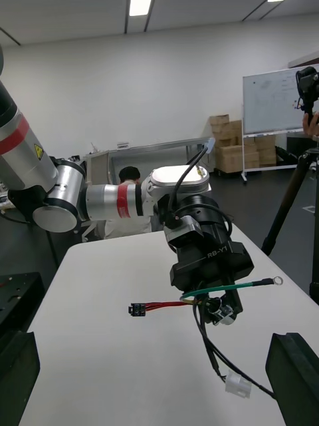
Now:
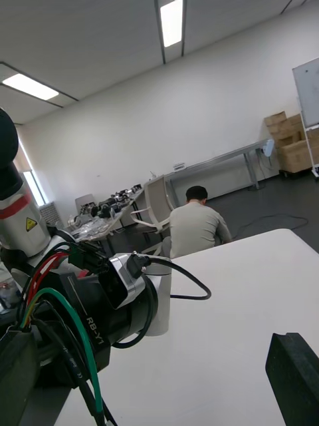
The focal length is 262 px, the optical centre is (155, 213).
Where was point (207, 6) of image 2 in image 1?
out of view
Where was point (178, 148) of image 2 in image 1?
[125, 127]
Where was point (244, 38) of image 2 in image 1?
[206, 33]
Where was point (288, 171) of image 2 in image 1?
[222, 170]
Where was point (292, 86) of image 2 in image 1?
[239, 92]
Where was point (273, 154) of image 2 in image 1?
[212, 152]
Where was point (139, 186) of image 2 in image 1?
[77, 157]
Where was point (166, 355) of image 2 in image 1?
[120, 331]
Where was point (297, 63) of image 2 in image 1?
[247, 73]
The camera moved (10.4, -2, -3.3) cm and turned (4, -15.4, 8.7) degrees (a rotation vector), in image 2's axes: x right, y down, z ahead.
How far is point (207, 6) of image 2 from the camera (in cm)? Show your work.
Match in image 1: out of view, so can't triangulate
Estimated depth ≈ 328.8 cm
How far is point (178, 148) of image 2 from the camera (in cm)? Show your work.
Match in image 1: (125, 127)
Lens distortion: small
Without the rotation = (125, 127) rotated by (-4, 15.4, -8.7) degrees = (184, 147)
Shift in x = 184 - 178 = 6 px, too small to triangulate
Estimated depth ≈ 475.9 cm
